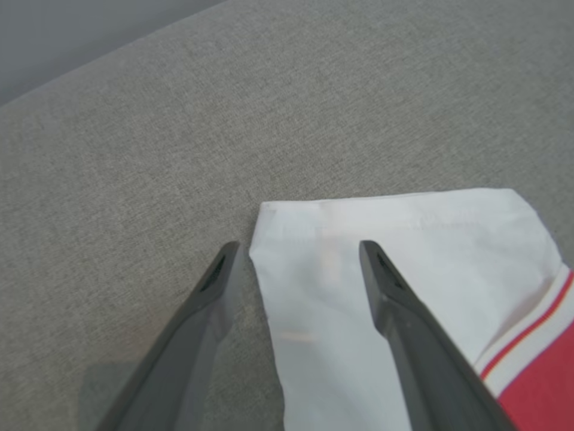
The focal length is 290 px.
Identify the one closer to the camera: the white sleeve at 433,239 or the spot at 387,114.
The white sleeve at 433,239.
